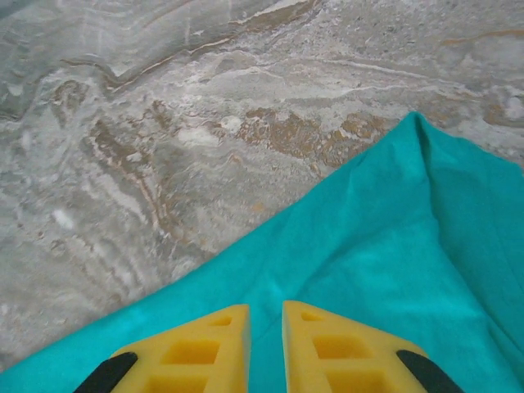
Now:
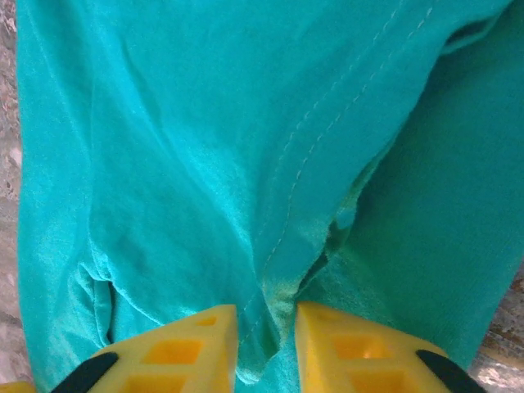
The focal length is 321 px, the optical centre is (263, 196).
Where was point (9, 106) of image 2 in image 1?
[67, 183]
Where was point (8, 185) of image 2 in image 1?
[40, 233]
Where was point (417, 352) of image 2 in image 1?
on the gripper
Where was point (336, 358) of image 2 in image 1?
on the gripper
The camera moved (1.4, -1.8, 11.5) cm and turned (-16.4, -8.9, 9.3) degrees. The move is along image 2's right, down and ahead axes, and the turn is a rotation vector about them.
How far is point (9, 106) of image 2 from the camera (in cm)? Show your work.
In image 1: (67, 183)
Lens distortion: small
Without the rotation = (67, 183) rotated by (16.4, 8.9, -9.3) degrees = (117, 120)
Disparity in x = 117 - 9 = 108 px
Pixels from centre = 117 - 263 = -146 px
Depth = (focal length * move right - pixels from centre * move ahead) / disparity = (321 * 1.4 - (-146) * 11.5) / 108 = (449.4 - (-1679)) / 108 = 2128.4 / 108 = 19.7 cm
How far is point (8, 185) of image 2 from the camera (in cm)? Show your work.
In image 1: (40, 233)
Lens distortion: small
Without the rotation = (40, 233) rotated by (16.4, 8.9, -9.3) degrees = (109, 170)
Disparity in x = 109 - 8 = 101 px
Pixels from centre = 109 - 263 = -154 px
Depth = (focal length * move right - pixels from centre * move ahead) / disparity = (321 * 1.4 - (-154) * 11.5) / 101 = (449.4 - (-1771)) / 101 = 2220.4 / 101 = 22.0 cm
